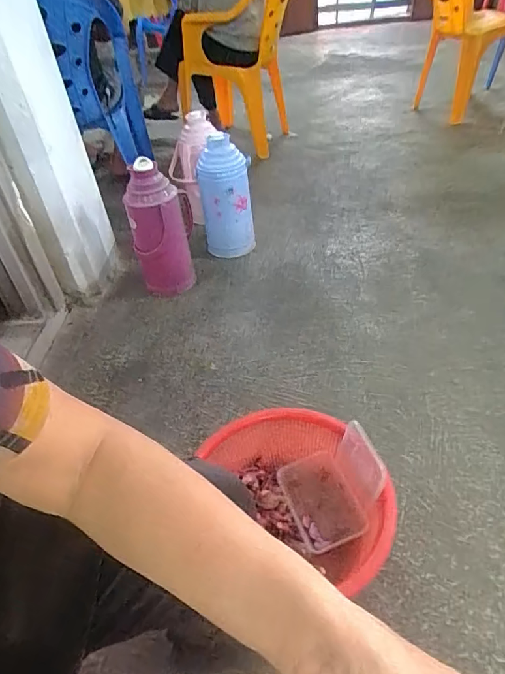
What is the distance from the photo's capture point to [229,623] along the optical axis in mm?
279

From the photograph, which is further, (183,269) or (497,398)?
(183,269)

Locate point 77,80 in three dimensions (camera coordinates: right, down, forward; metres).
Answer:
(-0.557, -0.818, 1.450)

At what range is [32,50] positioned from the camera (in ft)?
3.62

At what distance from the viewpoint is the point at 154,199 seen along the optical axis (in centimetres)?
123.1

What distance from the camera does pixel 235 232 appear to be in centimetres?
147.6

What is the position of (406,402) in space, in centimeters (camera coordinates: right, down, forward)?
(33.5, 14.3, 98.6)

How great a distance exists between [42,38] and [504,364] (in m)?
1.41

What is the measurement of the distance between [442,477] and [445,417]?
5.68 inches

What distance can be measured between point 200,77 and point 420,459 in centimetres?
223.1

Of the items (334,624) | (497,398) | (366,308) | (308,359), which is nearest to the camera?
(334,624)

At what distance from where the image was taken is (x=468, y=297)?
47.34 inches

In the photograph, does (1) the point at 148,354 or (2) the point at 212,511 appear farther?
(1) the point at 148,354

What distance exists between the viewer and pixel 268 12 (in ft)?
6.34

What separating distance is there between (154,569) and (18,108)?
3.767ft

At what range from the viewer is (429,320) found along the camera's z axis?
46.12 inches

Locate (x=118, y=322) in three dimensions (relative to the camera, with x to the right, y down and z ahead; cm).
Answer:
(-39.6, -4.3, 134.1)

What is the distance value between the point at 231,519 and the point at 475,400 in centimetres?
83.7

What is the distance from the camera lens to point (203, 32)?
2.10 m

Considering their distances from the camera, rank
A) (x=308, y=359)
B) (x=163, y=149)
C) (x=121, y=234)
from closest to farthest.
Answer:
(x=308, y=359) → (x=121, y=234) → (x=163, y=149)

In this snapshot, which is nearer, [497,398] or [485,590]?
[485,590]

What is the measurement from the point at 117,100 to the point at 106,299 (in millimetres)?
839

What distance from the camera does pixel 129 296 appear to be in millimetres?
1383
